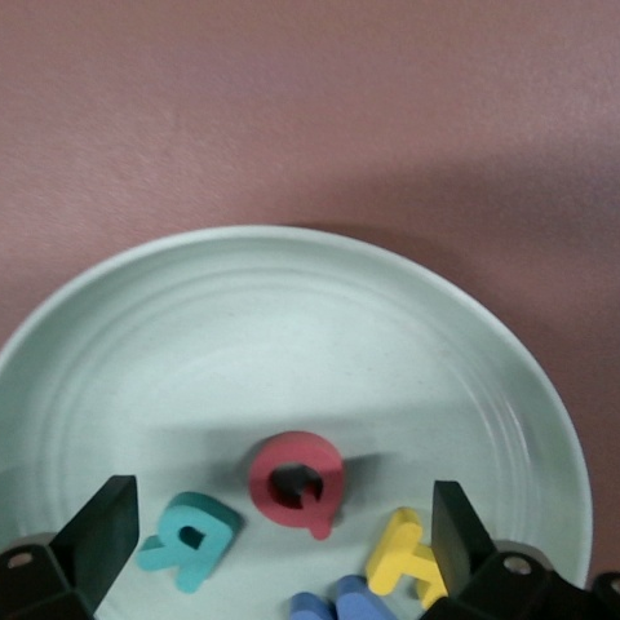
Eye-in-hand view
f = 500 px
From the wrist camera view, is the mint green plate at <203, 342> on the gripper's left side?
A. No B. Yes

B

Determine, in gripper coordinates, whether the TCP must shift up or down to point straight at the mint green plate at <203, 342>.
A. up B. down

A

